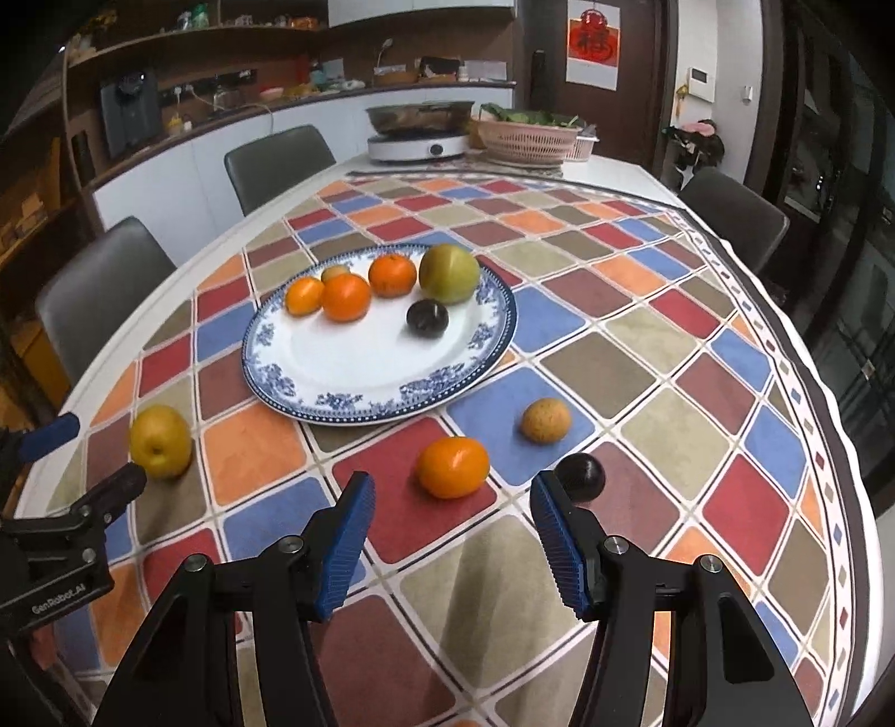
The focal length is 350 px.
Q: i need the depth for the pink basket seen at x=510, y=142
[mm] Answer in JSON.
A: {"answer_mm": 568}
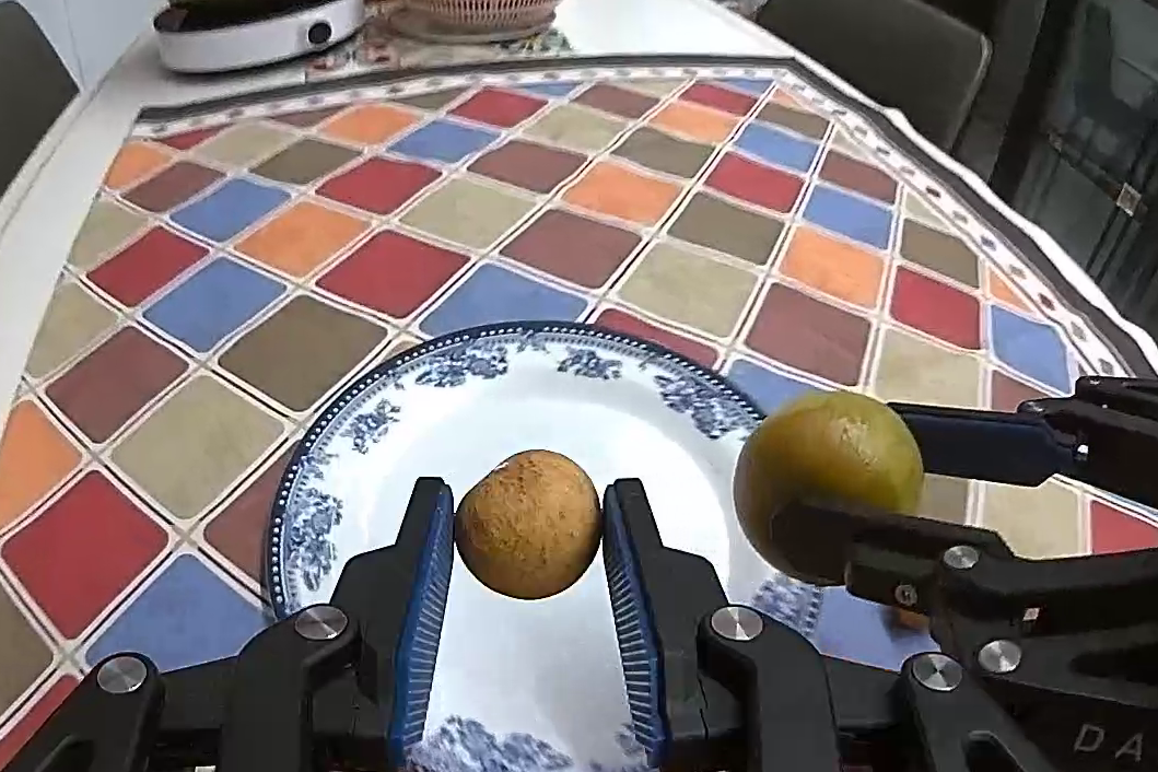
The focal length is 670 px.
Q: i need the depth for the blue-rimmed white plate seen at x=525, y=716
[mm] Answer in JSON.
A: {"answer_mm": 197}
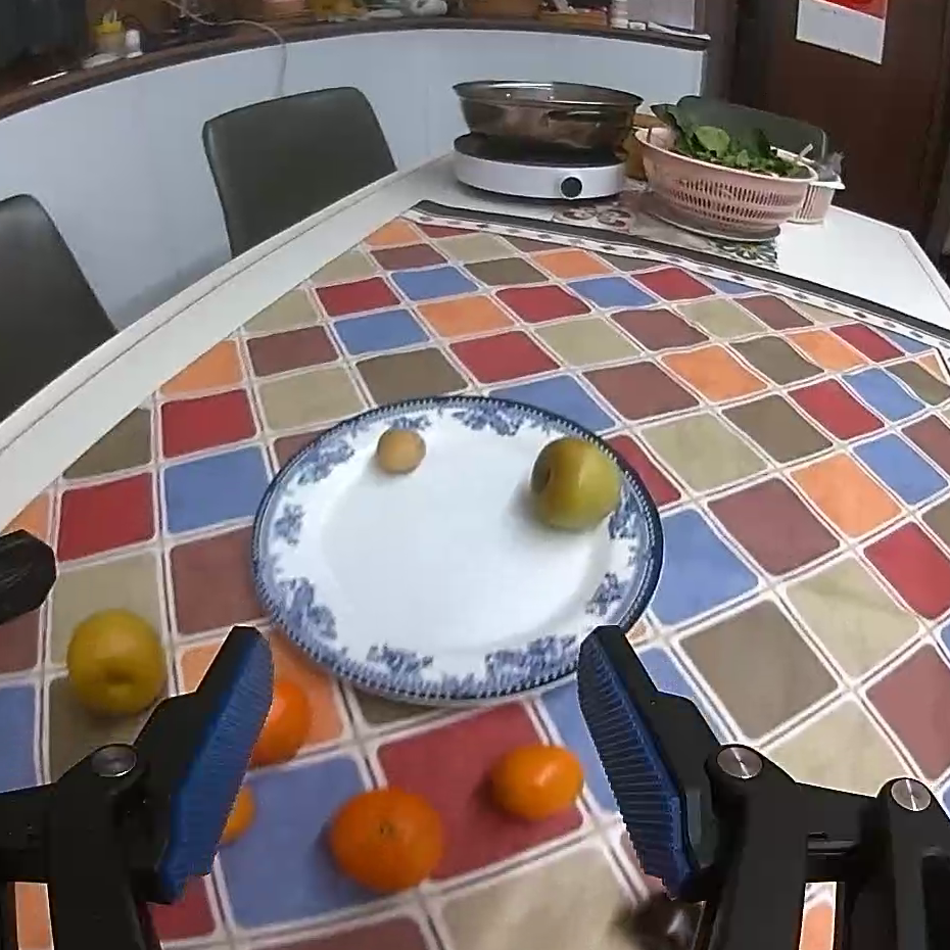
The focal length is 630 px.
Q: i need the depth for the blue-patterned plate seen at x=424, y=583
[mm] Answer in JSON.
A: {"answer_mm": 313}
